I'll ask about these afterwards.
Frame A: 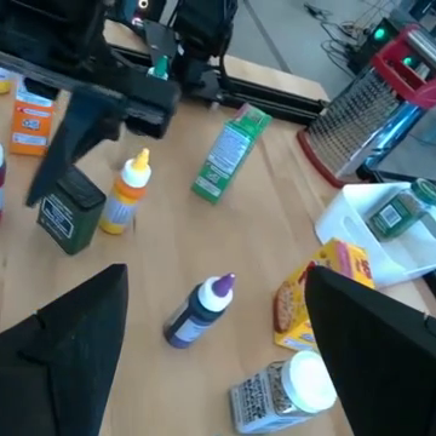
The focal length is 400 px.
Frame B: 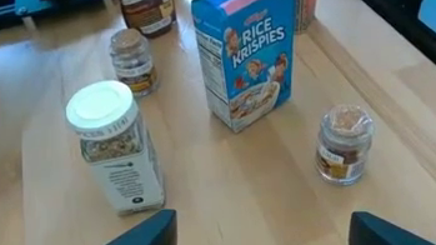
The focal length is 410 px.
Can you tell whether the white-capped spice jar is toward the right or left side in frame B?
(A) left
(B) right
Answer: A
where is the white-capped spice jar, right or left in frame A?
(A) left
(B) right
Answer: B
